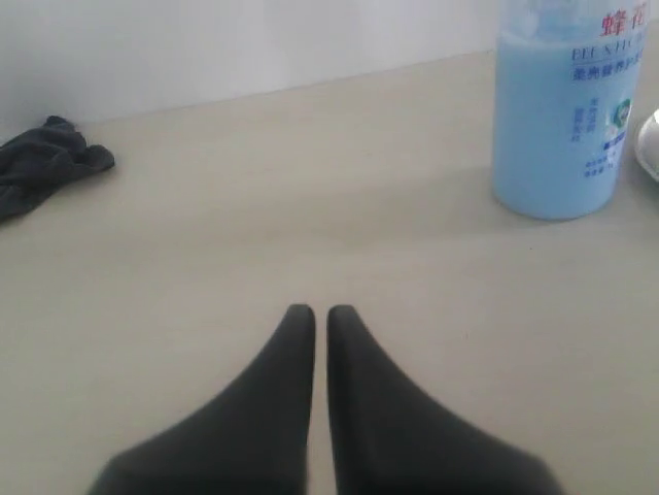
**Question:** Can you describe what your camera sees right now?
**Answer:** I see a pale, light-brown surface with a whitish wall or panel behind it. A light blue container with Chinese lettering stands on the right, beside the edge of a white object, and a crumpled dark cloth lies at the far left. My two dark gripper fingers reach in from the bottom, and the middle of the surface is empty.

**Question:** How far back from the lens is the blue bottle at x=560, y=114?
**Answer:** 32.7 cm.

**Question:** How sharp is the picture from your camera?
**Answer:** It is somewhat soft and blurry, especially around the gripper fingers.

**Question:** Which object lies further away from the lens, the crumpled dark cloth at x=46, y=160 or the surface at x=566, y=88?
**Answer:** The crumpled dark cloth at x=46, y=160.

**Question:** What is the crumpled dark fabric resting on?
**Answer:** The pale tabletop

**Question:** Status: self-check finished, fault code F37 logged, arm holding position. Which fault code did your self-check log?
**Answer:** F37

